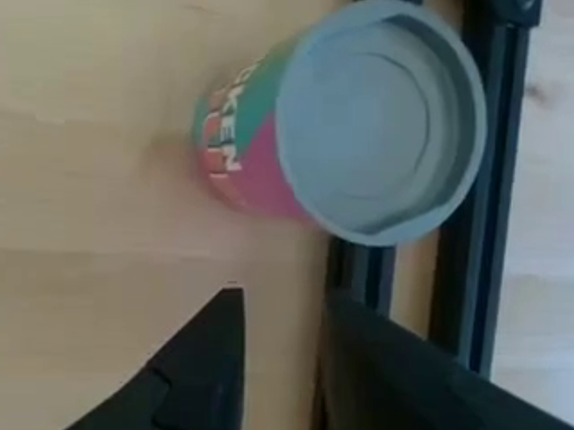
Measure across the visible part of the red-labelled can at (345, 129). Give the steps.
True span ≈ 6.4 cm
Edges: (292, 40), (411, 238)
Span in the image = √((411 - 292)² + (238 - 40)²) = 231 px
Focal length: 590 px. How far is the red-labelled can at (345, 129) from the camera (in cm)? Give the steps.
Distance from the camera = focal length × true span / span in the image = 590 × 6.4 / 231 = 16.3 cm
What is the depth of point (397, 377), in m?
0.076
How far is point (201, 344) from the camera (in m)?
0.078
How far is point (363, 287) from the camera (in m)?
0.243
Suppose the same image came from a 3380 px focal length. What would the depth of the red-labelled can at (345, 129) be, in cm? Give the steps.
Distance from the camera = focal length × true span / span in the image = 3380 × 6.4 / 231 = 93.6 cm
